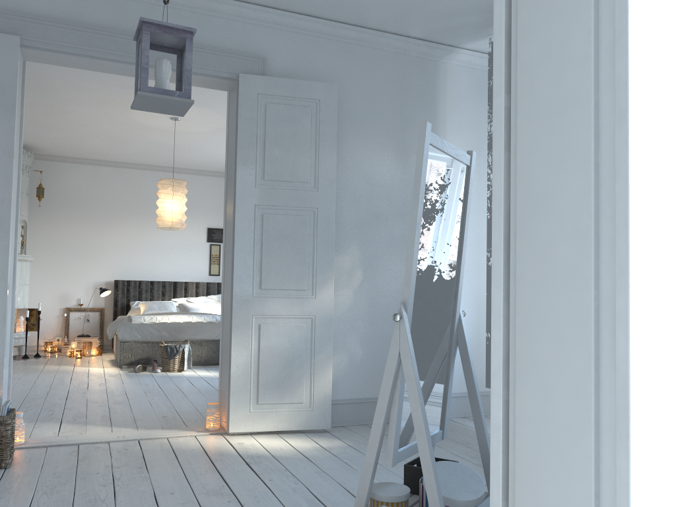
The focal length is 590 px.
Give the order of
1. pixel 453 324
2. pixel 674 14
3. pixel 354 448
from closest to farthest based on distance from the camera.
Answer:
pixel 674 14 → pixel 453 324 → pixel 354 448

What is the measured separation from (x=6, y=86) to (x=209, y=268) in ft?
20.1

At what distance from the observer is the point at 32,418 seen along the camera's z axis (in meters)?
4.12

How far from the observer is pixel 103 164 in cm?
875

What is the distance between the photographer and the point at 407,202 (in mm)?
4367

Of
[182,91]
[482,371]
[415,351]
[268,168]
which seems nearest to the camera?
[415,351]

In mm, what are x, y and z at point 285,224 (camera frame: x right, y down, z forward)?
(-346, -260, 3863)

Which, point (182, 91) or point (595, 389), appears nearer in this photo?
point (595, 389)

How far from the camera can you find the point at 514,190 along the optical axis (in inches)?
50.8

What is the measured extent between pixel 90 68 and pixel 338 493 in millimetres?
2963

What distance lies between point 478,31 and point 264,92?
1619 millimetres

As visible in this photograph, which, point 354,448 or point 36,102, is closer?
point 354,448

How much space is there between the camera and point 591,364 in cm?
106

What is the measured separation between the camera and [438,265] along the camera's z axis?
2.12 metres

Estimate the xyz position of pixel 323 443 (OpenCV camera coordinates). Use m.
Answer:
(-0.09, 1.10, 3.58)

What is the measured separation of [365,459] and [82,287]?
25.3 ft

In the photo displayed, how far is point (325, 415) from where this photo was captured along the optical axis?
3872mm

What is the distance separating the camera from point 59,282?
8499 millimetres

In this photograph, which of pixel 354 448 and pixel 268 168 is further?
pixel 268 168

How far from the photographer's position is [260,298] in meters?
3.80

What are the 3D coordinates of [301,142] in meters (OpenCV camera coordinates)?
(-0.24, -0.82, 3.91)

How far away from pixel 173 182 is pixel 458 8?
3.65 meters

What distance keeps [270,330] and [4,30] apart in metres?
2.34
